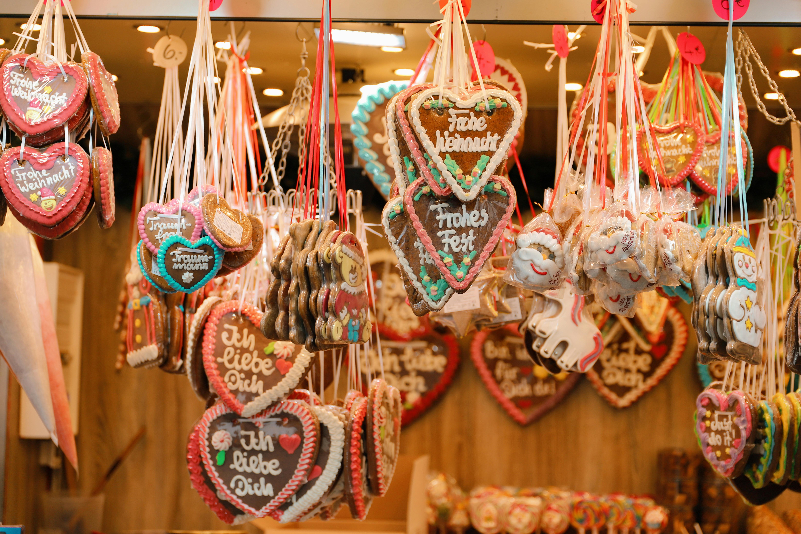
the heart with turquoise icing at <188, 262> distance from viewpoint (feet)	5.4
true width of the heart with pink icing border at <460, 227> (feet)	0.5
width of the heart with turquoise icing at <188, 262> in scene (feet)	0.3
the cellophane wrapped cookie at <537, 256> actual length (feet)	0.4
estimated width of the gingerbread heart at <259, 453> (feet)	0.6
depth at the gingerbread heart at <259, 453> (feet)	6.0
